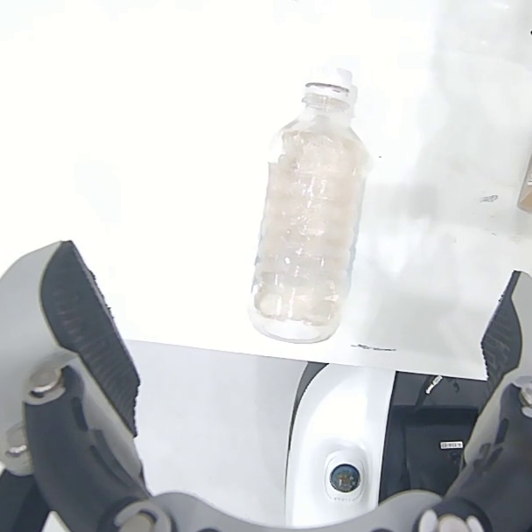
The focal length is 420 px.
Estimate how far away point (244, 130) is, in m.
0.312
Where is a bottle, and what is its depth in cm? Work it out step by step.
Location: (317, 159)
Endpoints: (266, 199), (360, 211)
Size in the image = sqrt((360 - 266)**2 + (211 - 199)**2) = 95 px
Actual size ~ 6.4 cm
Distance from the camera = focal length * actual size / size in the image = 420 * 6.4 / 95 = 28.3 cm
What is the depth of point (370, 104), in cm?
30.3
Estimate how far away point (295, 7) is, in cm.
29.1
